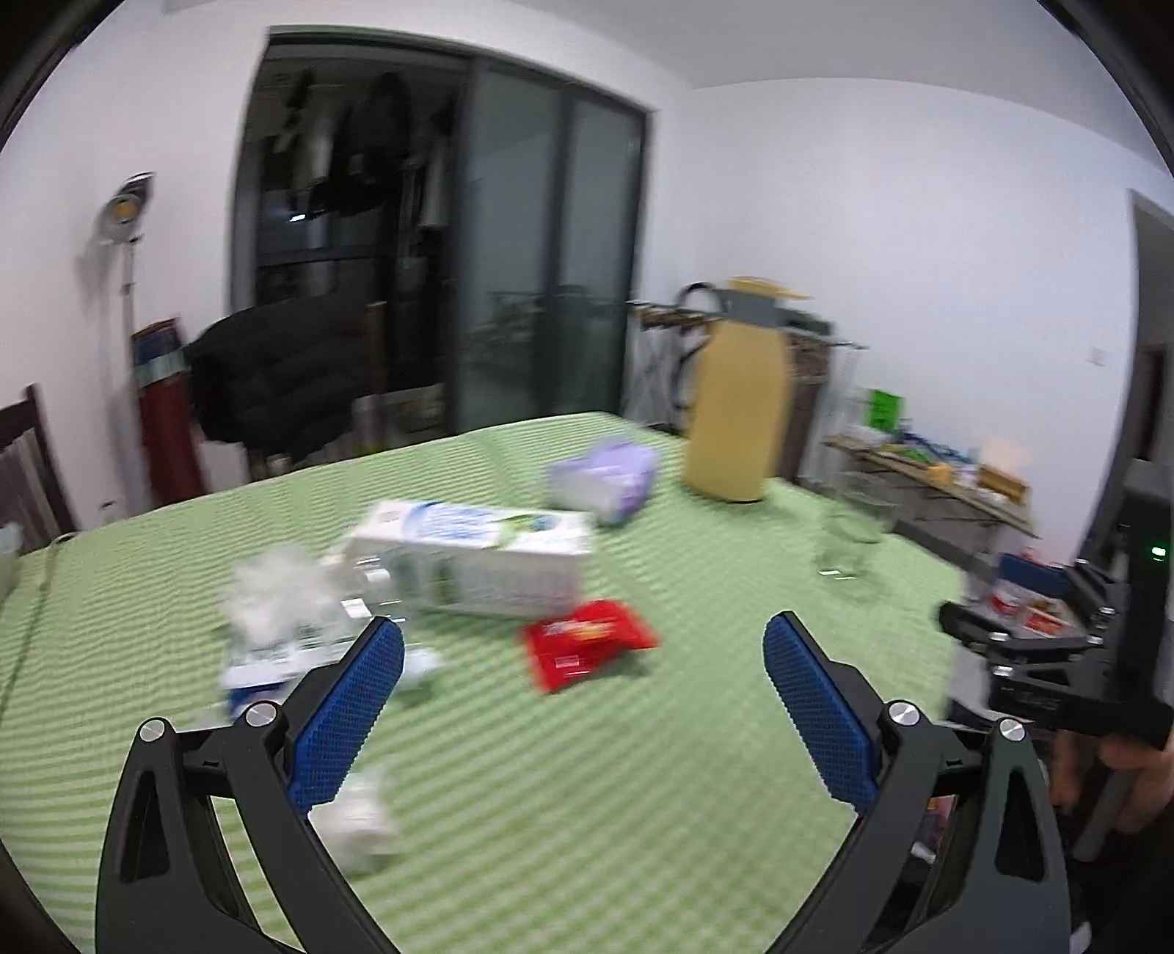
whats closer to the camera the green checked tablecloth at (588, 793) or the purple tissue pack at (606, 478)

green checked tablecloth

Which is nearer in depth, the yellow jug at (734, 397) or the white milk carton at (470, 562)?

white milk carton

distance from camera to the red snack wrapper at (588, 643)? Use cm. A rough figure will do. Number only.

33

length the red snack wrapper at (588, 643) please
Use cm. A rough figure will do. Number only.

10

